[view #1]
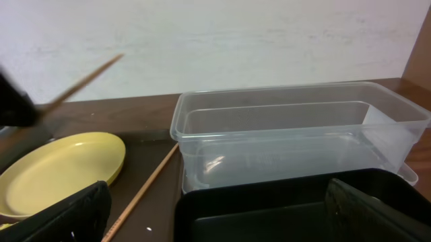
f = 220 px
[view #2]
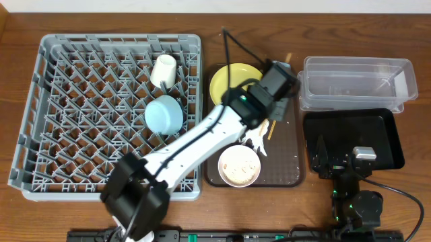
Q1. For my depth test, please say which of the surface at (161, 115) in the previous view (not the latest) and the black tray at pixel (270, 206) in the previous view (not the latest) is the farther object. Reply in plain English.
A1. That would be the surface at (161, 115) in the previous view (not the latest).

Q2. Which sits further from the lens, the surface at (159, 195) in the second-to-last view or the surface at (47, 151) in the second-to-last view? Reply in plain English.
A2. The farther one is the surface at (47, 151) in the second-to-last view.

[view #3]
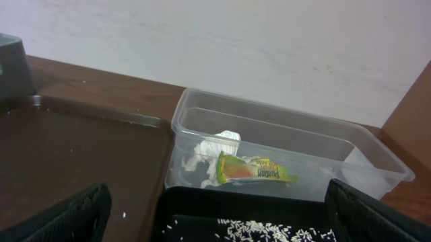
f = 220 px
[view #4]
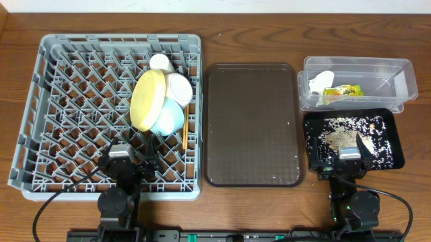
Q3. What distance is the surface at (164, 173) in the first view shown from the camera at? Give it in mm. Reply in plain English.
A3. Roughly 340 millimeters from the viewpoint.

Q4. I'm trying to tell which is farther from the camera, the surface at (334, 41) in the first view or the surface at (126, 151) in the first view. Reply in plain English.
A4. The surface at (334, 41) in the first view is further.

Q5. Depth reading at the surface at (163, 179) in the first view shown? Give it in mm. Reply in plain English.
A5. Around 329 millimeters.

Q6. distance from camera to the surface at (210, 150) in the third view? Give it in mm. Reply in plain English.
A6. The surface at (210, 150) in the third view sits about 266 millimeters away.

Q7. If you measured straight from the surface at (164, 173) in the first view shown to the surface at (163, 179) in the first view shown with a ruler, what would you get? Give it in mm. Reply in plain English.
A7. Straight line: 13 millimeters.

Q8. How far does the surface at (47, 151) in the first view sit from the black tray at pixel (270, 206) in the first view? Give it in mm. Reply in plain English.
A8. Around 390 millimeters.

